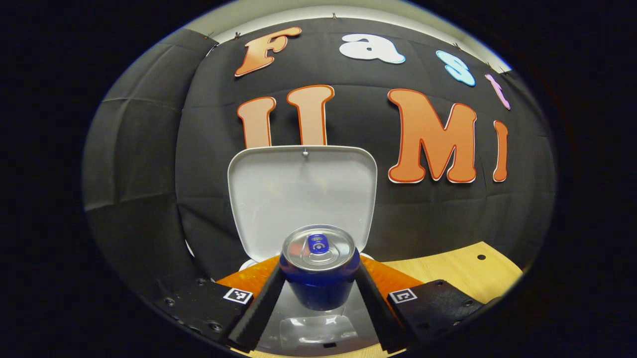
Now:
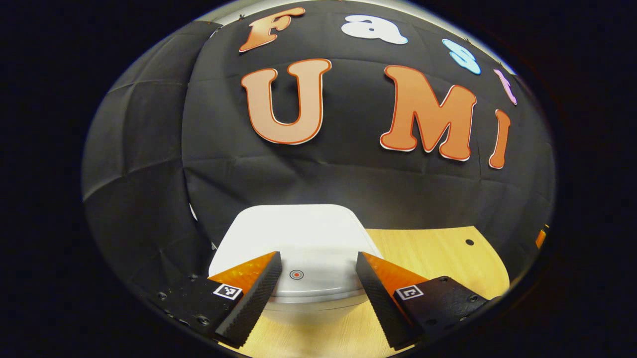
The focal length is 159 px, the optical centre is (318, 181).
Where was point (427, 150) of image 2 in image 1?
[435, 178]
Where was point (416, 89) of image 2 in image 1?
[420, 114]
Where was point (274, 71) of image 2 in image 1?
[273, 100]
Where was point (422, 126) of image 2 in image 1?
[429, 153]
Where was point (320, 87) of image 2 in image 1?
[323, 118]
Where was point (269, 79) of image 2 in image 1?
[267, 110]
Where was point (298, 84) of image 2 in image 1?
[299, 115]
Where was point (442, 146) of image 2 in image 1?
[450, 172]
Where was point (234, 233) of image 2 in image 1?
hidden
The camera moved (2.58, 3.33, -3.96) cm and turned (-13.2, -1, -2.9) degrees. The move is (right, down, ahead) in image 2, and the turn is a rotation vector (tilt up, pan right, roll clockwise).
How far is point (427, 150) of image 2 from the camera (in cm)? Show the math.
Match in image 1: (435, 178)
Lens distortion: too large to triangulate
Estimated depth ≈ 44.6 cm
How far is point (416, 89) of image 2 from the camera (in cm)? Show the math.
Match in image 1: (420, 114)
Lens distortion: too large to triangulate
Estimated depth ≈ 35.3 cm
